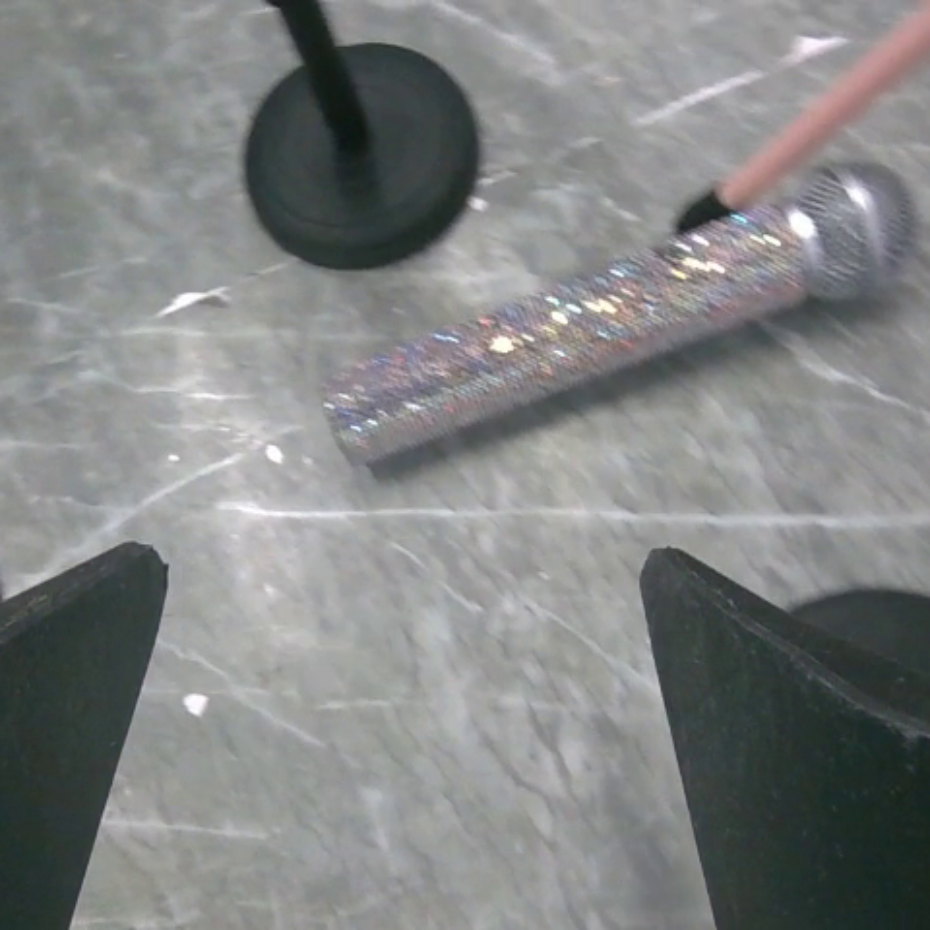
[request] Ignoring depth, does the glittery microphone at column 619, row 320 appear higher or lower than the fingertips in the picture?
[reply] higher
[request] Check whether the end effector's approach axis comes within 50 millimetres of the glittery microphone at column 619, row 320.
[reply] no
